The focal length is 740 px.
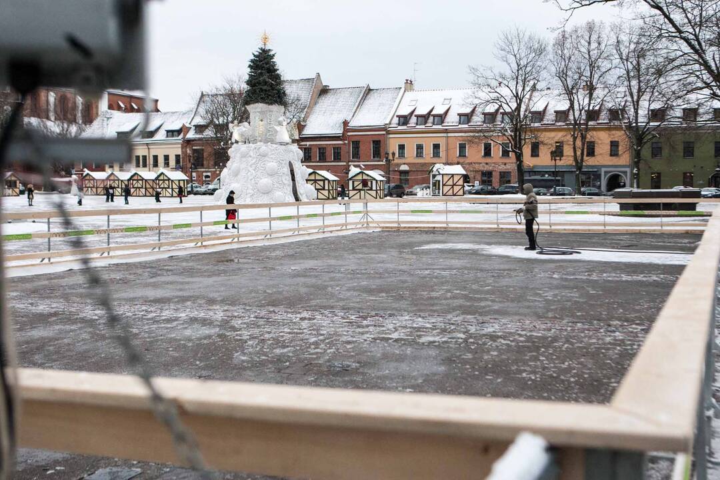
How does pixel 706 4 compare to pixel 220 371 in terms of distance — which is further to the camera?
pixel 706 4

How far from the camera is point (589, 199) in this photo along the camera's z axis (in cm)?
2583

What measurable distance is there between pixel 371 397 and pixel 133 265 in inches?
599

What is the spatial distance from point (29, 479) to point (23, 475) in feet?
0.27

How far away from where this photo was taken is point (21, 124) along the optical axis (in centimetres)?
105

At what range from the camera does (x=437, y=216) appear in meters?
38.1

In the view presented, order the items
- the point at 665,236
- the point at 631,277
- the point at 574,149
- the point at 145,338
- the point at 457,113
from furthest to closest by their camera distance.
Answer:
the point at 457,113 → the point at 574,149 → the point at 665,236 → the point at 631,277 → the point at 145,338

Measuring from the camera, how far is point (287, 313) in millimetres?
9508

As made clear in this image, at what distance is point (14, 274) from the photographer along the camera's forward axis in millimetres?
13891

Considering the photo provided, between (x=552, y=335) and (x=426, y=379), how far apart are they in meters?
2.46

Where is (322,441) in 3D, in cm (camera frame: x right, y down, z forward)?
(-8, 41, 149)

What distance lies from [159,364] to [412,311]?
152 inches

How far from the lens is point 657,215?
3134 centimetres

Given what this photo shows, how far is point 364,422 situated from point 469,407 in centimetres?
20

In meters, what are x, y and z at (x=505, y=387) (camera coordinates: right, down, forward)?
(1.13, 1.14, 5.74)

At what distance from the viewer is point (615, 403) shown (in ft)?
4.57

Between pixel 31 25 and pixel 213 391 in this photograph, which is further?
pixel 213 391

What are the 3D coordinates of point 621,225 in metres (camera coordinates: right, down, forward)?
(9.40, -0.51, 26.55)

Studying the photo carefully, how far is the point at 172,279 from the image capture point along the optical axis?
43.7ft

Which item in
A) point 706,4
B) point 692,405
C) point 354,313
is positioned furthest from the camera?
point 706,4

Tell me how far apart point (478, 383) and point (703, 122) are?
1166 inches

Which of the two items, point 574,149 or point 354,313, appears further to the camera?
point 574,149

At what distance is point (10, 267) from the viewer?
47.3 feet
